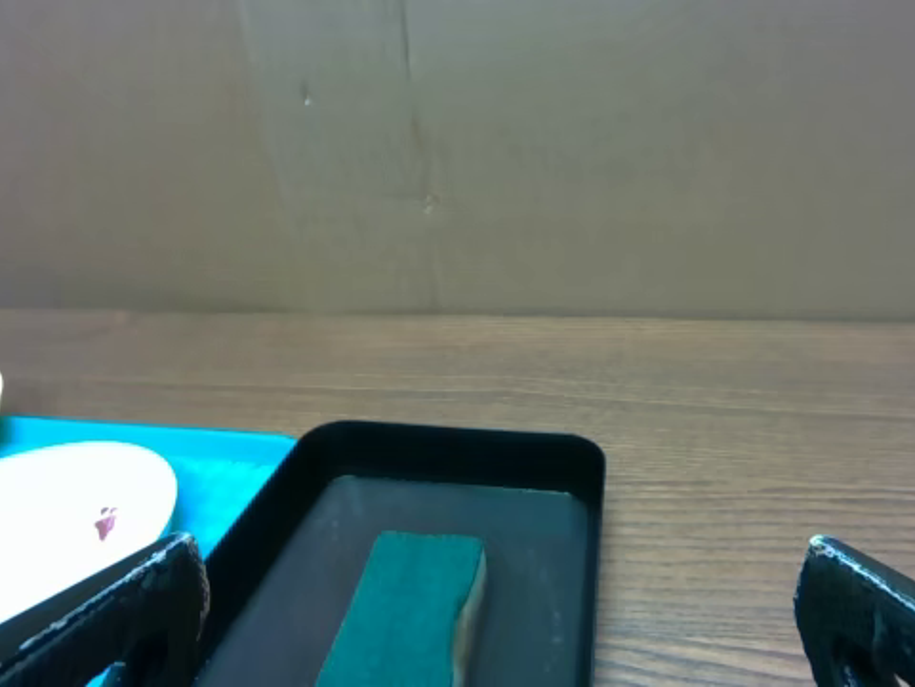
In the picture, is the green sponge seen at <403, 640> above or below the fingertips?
In the picture, the green sponge seen at <403, 640> is below the fingertips.
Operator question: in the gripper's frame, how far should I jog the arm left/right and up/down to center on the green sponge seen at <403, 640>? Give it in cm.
Move 4.1 cm to the left and 15.3 cm down.
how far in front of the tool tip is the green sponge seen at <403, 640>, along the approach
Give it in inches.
Close to 4.5 in.
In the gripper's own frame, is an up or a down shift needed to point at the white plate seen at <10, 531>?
In the tool frame, pointing straight at the white plate seen at <10, 531> requires the gripper to move down.
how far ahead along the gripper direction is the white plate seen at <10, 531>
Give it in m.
About 0.217 m, forward only.
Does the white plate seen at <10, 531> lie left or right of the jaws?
I'd say left.
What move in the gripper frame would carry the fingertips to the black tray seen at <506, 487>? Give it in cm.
In gripper coordinates, the offset from the fingertips to the black tray seen at <506, 487> is 0.4 cm to the right, 17.3 cm down and 24.3 cm forward.
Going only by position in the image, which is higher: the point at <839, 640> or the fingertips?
In the image, the fingertips appear higher than the point at <839, 640>.
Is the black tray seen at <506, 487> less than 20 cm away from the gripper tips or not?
no
